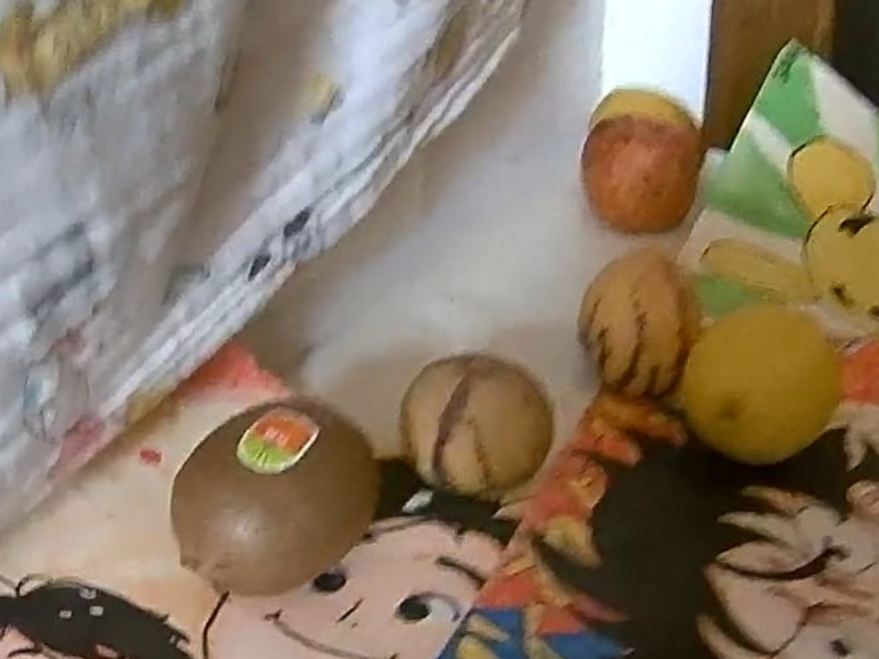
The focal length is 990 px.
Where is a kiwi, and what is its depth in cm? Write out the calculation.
Pixel: (273, 492)
Edge pixels: (197, 575), (350, 421)
Apparent span = √((350 - 197)² + (575 - 421)²) = 217 px
Actual span ≈ 6.1 cm
Distance = focal length × actual span / apparent span = 990 × 6.1 / 217 = 27.8 cm
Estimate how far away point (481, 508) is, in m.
0.316
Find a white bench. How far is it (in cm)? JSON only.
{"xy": [439, 308], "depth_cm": 42.6}
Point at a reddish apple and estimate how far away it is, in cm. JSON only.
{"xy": [638, 173], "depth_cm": 46.7}
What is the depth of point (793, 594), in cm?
27.4
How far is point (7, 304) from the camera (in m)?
0.231
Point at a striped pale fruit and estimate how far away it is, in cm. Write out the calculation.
Pixel: (472, 420)
Edge pixels: (401, 407), (550, 444)
Apparent span = √((550 - 401)² + (444 - 407)²) = 154 px
Actual span ≈ 5.0 cm
Distance = focal length × actual span / apparent span = 990 × 5.0 / 154 = 32.1 cm
